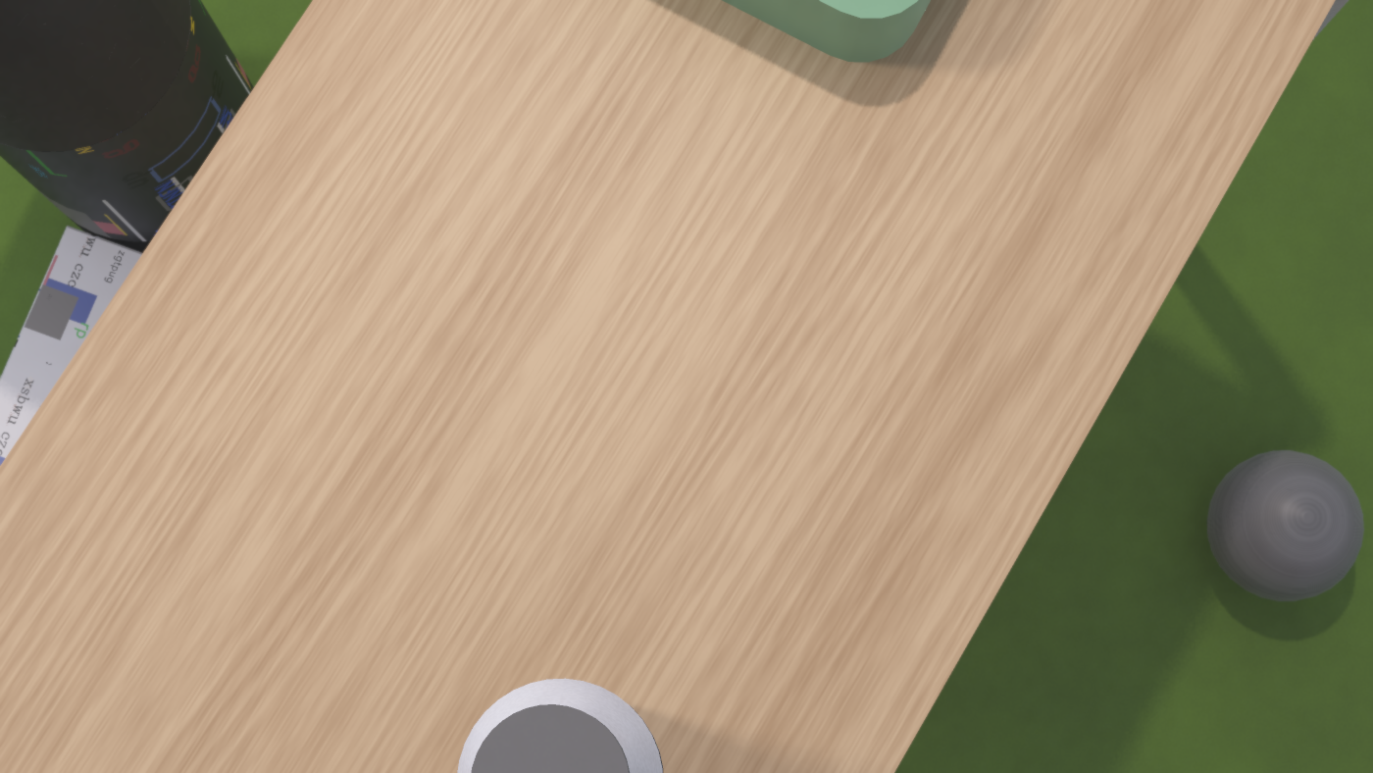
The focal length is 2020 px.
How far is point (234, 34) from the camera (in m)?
0.822
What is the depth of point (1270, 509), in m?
0.737
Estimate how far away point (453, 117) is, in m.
0.529
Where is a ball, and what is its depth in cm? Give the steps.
Location: (1285, 526)
Edge pixels: (1285, 450), (1285, 600)
Span in pixels = 600 - 450 = 150 px
Physical span ≈ 5.5 cm
Depth = focal length * physical span / span in pixels = 2020 * 5.5 / 150 = 74.1 cm
